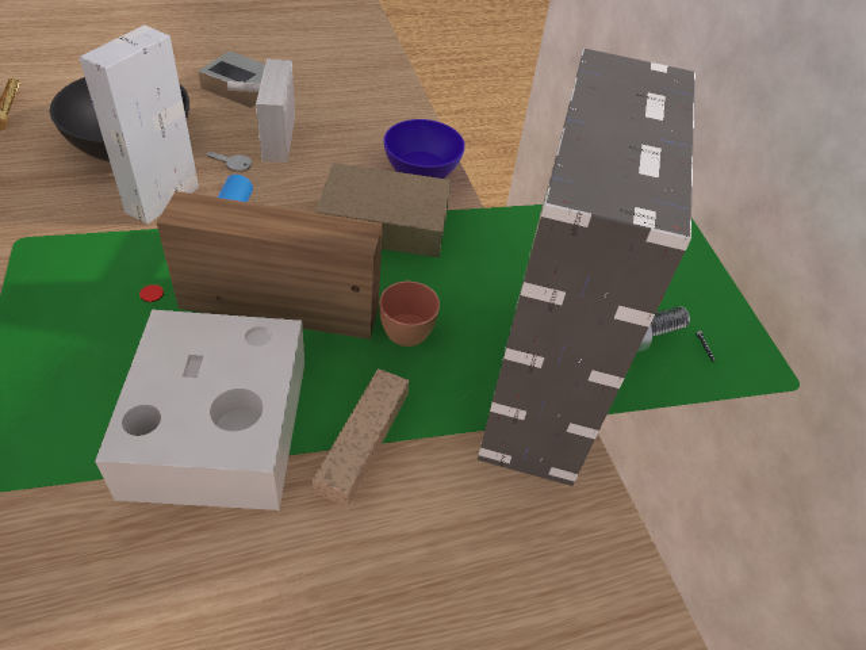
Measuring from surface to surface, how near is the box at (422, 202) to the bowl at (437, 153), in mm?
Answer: 12
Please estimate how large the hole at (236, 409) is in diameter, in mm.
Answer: 35
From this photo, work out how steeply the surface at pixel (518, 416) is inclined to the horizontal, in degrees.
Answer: 90
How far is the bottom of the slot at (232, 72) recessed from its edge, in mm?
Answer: 18
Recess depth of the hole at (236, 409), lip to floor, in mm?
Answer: 24
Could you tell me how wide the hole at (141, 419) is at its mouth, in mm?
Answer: 25
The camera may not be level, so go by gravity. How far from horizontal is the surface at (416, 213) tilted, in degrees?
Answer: 0
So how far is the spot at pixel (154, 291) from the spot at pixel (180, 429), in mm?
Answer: 189
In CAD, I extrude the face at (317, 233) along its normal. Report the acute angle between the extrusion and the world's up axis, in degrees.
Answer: 0
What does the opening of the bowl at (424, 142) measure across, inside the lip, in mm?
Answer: 80
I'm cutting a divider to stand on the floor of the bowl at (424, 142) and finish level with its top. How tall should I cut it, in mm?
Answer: 31
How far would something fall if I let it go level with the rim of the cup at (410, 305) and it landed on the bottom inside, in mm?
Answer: 32
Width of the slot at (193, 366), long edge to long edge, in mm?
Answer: 10
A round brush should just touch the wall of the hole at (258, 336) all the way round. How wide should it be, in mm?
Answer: 19
